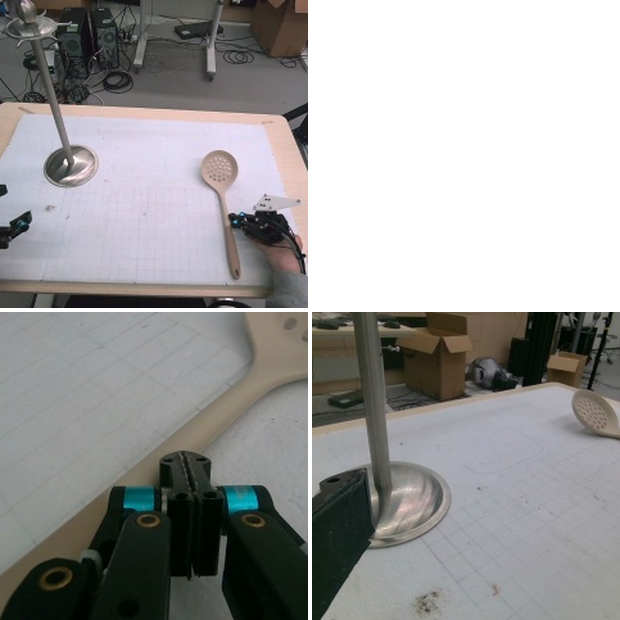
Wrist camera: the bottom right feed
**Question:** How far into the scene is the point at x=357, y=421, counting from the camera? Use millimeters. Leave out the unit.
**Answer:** 496

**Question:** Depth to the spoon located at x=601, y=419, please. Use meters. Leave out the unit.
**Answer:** 0.520

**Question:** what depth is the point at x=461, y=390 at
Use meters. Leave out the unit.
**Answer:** 2.484

